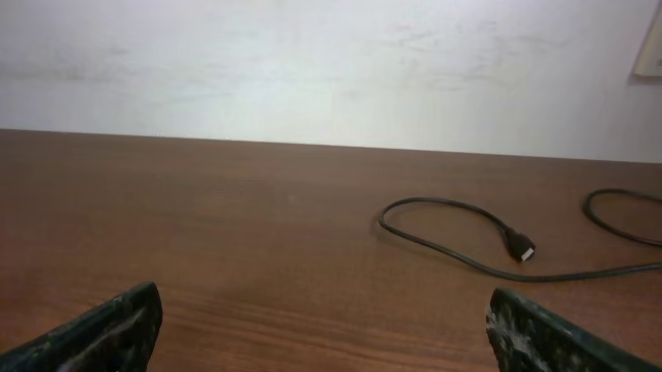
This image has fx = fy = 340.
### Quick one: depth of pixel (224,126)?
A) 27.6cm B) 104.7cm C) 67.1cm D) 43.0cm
C

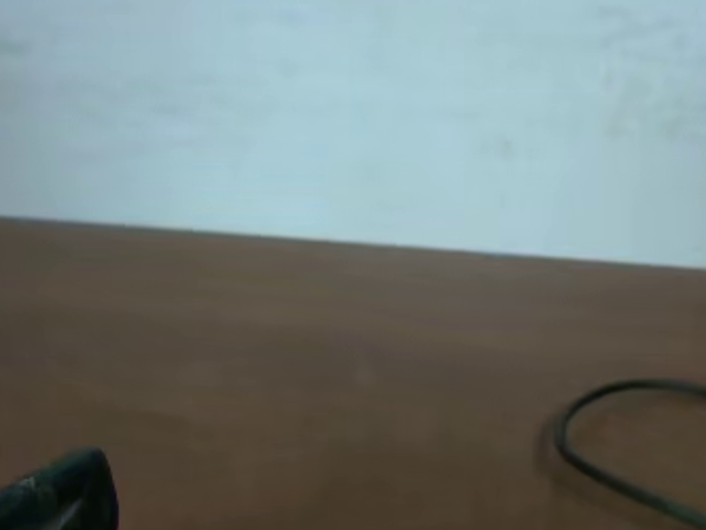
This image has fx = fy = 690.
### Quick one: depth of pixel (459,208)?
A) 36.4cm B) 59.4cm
B

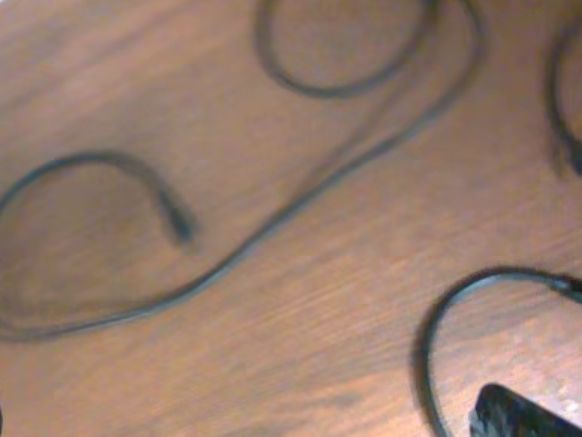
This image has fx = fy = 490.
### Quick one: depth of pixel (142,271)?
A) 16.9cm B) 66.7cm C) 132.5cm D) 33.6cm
D

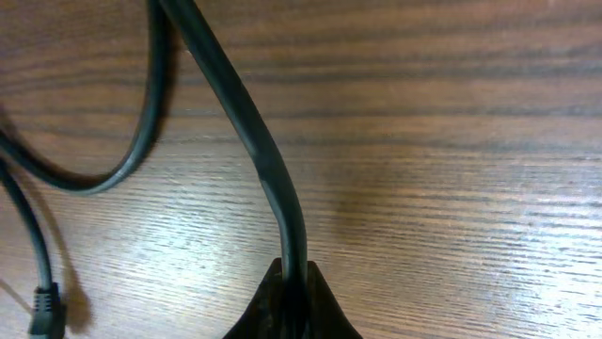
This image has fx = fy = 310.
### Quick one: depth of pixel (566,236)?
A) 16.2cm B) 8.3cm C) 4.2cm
B

